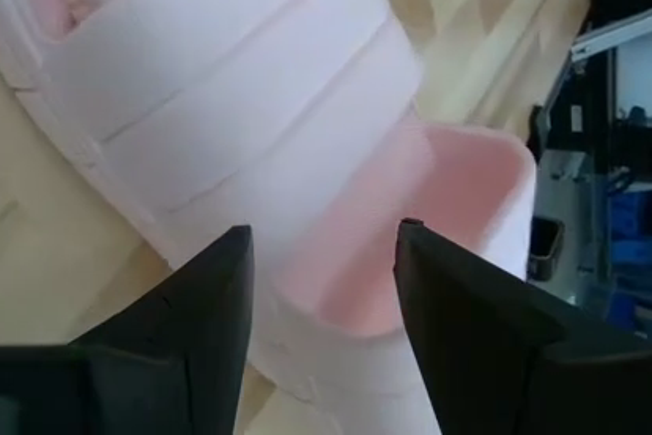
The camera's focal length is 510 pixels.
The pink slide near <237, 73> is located 0.044 m from the end effector's fingertips.
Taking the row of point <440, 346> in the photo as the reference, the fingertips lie above it.
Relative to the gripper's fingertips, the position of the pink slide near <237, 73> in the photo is higher.
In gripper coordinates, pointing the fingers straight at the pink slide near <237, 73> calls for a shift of 0.019 m to the left and 0.033 m up.
